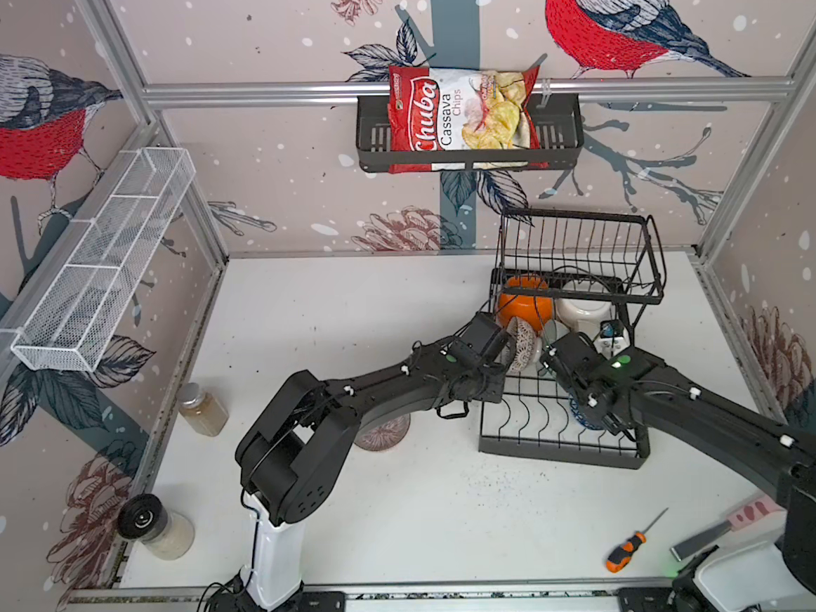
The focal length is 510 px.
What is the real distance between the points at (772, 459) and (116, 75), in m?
1.108
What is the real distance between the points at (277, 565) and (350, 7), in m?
0.848
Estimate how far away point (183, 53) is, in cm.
90.1
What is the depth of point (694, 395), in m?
0.550
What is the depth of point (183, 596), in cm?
78.0
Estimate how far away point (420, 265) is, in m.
1.258
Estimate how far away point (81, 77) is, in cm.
81.2
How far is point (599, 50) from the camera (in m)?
0.926
